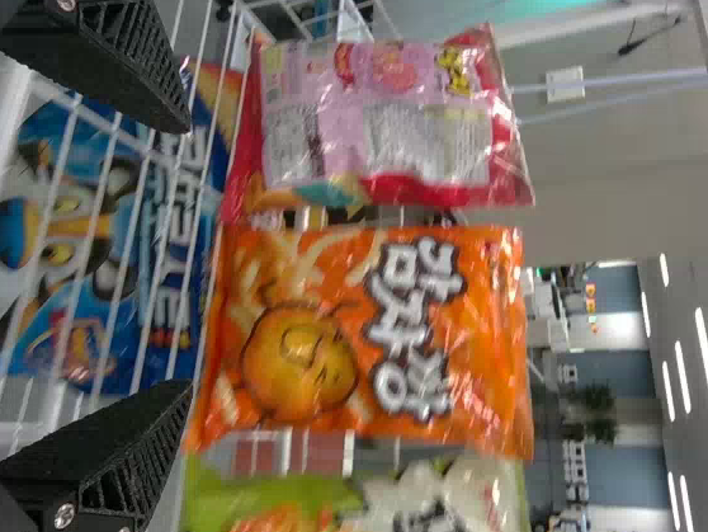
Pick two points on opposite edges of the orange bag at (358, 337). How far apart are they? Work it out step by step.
Real size ≈ 21.6 cm
Opposite edges: (209, 332), (524, 344)
Size in pixels = sqrt((524 - 209)^2 + (344 - 332)^2) = 315 px
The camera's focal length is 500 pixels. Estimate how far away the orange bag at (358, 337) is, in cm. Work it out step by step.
Distance = focal length * real size / size in pixels = 500 * 21.6 / 315 = 34.3 cm
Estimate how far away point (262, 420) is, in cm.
31.6
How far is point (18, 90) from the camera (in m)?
0.234
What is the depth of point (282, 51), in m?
0.370
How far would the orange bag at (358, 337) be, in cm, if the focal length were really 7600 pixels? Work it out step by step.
Distance = focal length * real size / size in pixels = 7600 * 21.6 / 315 = 521.1 cm
